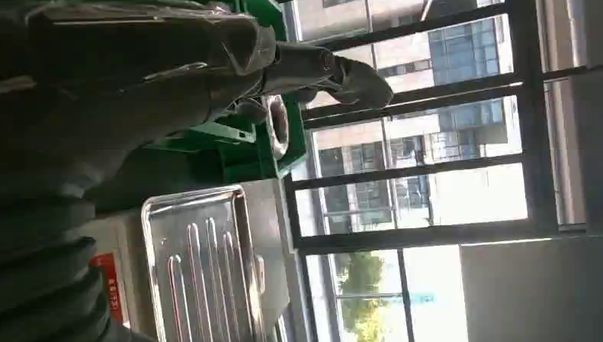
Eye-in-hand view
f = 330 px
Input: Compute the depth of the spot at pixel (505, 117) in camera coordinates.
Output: 2.07 m
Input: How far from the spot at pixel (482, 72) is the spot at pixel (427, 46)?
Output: 0.41 m
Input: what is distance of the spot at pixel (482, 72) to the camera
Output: 2.12 m
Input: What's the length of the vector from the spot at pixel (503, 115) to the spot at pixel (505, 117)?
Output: 0.02 m
